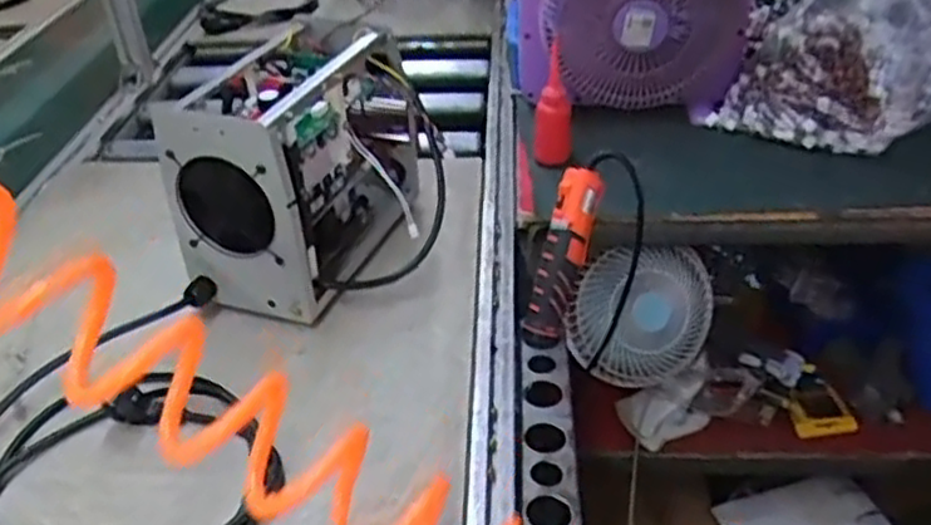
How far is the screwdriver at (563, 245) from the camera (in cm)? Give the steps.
Edge pixels: (587, 167), (539, 347)
True size across the view ≈ 20.0 cm
Apparent size = √((587 − 539)² + (347 − 167)²) = 186 px
Focal length ≈ 850 px
Depth = focal length × true size ÷ apparent size = 850 × 20.0 ÷ 186 = 91.4 cm
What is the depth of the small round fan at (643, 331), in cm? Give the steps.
Edge pixels: (564, 317), (712, 317)
True size across the view ≈ 20.1 cm
Apparent size = 712 − 564 = 148 px
Depth = focal length × true size ÷ apparent size = 850 × 20.1 ÷ 148 = 115.4 cm
